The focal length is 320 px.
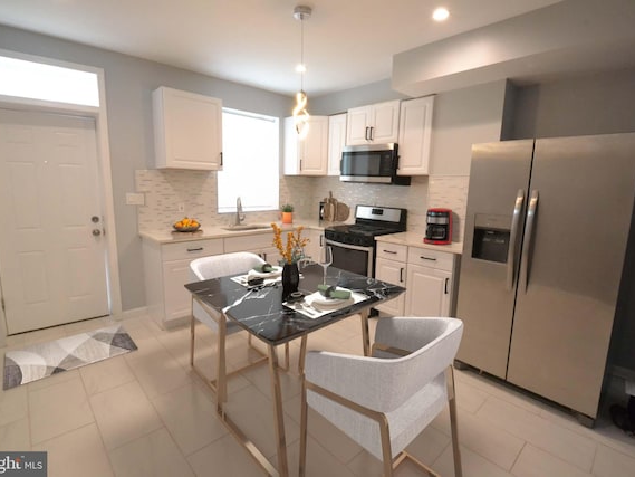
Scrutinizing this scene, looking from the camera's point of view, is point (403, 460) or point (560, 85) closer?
point (403, 460)

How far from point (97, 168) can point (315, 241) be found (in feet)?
7.83

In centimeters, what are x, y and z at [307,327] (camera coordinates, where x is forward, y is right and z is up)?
(146, -4, -40)

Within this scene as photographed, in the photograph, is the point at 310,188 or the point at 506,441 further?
the point at 310,188

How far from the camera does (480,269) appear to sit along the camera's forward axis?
238cm

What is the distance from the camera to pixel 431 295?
115 inches

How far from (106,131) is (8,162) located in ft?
2.60

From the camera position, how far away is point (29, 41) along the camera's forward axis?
2750 millimetres

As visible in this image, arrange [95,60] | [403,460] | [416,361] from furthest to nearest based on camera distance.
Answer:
[95,60]
[403,460]
[416,361]

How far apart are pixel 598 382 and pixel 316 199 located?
12.2ft

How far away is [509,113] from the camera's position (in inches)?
108

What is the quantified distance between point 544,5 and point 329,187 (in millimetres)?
2949

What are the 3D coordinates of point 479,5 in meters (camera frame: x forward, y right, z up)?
(2.09, 1.06, 1.52)

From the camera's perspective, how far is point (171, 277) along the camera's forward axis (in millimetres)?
3126

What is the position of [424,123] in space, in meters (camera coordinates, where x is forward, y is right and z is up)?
(3.15, 1.06, 1.13)

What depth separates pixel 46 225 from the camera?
3.08m

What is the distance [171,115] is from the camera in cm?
323

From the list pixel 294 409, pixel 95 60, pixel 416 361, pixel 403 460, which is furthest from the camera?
pixel 95 60

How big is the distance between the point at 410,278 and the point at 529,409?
4.32ft

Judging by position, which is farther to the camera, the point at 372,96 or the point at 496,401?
the point at 372,96

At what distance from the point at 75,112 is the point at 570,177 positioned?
399cm

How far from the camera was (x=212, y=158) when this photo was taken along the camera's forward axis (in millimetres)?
3554

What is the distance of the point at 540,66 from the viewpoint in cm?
235
